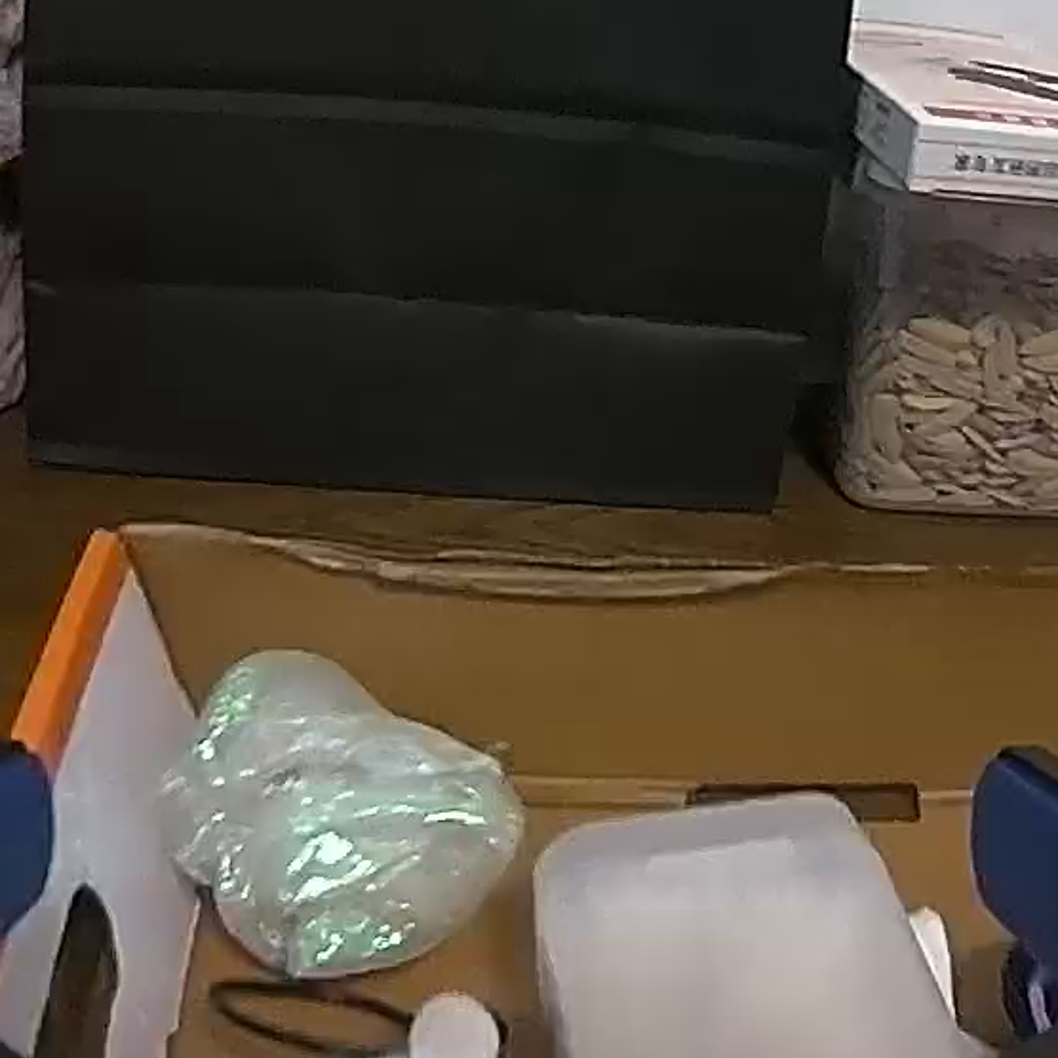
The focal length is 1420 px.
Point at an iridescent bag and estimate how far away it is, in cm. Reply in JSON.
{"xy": [343, 809], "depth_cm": 25.4}
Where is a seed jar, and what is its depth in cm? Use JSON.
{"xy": [980, 362], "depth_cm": 45.1}
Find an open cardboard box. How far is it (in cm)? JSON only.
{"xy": [705, 647], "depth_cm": 31.3}
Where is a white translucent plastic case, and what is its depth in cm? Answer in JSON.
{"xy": [733, 952], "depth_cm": 22.5}
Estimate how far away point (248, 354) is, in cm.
45.1
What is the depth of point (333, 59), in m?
0.418
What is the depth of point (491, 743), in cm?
32.3
